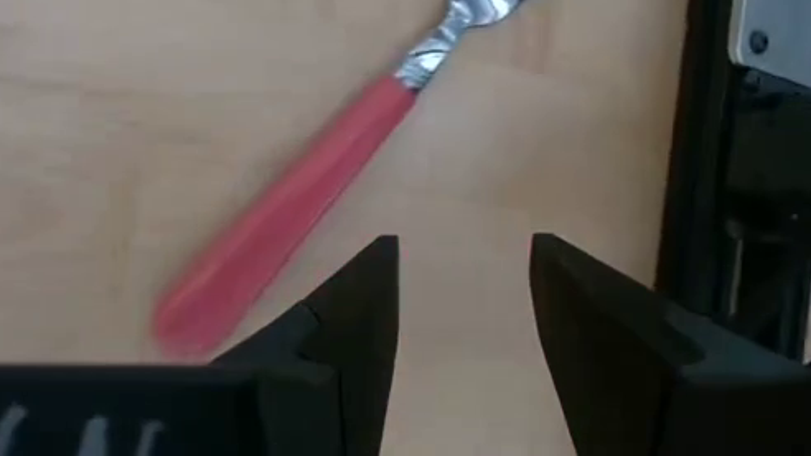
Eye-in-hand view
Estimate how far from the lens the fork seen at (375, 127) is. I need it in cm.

16.0 centimetres

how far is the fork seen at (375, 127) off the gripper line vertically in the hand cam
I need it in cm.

1.0 centimetres up

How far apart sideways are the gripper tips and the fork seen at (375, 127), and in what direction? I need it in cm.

2.1 centimetres left

